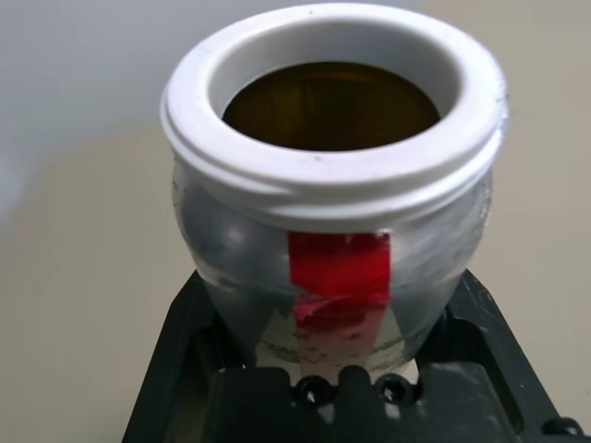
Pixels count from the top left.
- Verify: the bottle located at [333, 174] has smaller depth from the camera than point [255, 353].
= Yep.
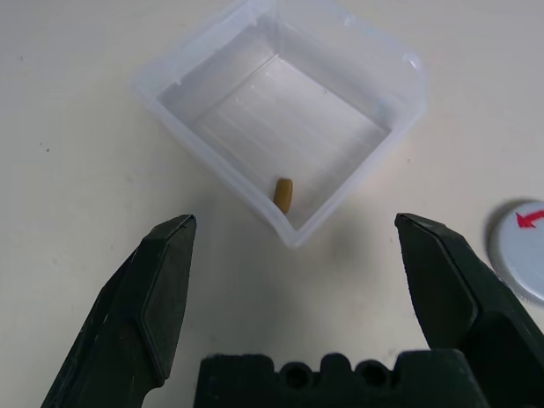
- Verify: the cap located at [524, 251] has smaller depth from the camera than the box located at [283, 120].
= Yep.
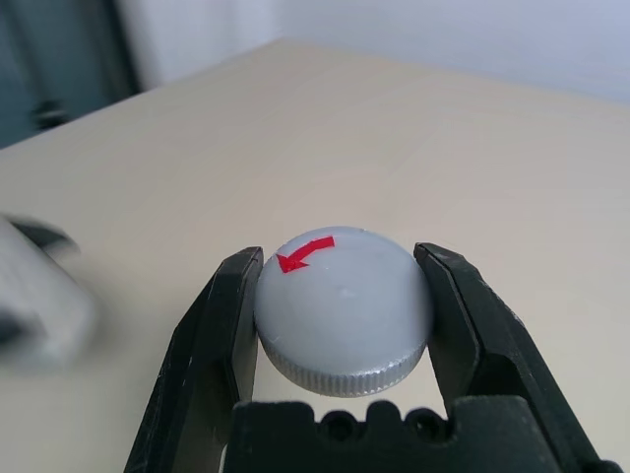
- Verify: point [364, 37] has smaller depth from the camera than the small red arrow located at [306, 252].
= Nope.
